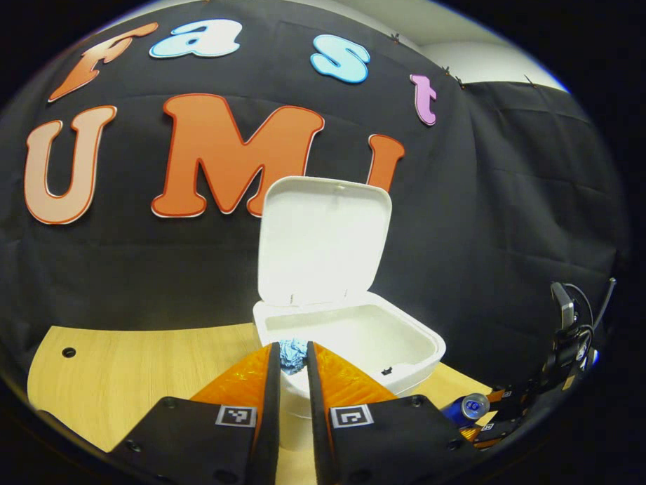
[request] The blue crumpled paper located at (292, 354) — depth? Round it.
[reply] Roughly 13 centimetres.
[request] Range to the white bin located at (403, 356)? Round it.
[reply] 29 centimetres, roughly.
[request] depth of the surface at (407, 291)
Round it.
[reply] Estimated at 73 centimetres.
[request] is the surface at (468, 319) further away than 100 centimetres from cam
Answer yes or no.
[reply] No
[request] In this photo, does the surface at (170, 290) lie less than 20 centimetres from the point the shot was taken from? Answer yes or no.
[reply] No
